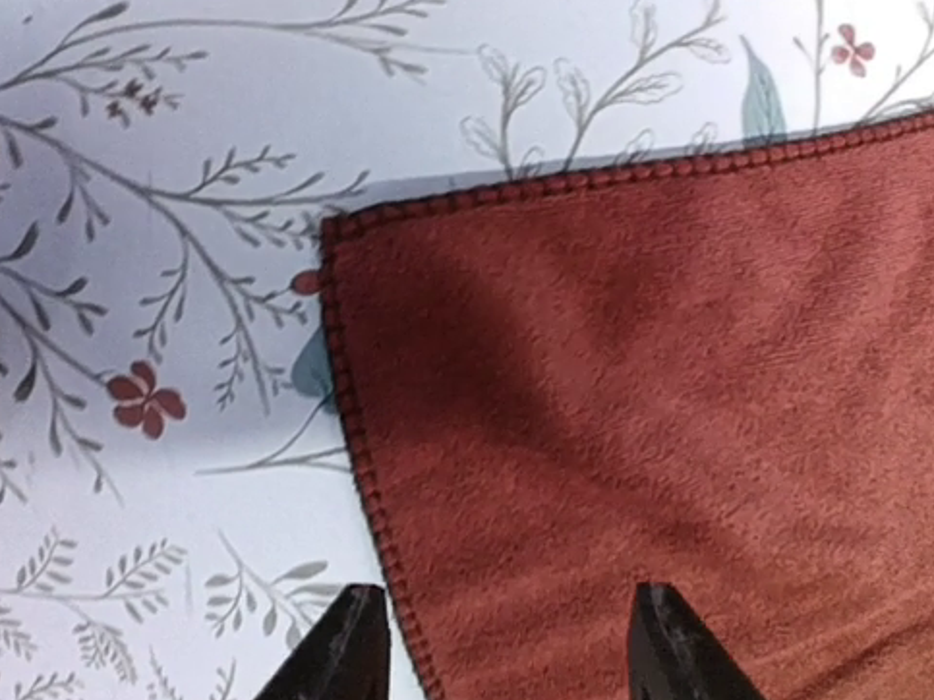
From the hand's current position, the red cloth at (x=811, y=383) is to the right.
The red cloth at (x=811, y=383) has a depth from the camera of 15.5 centimetres.
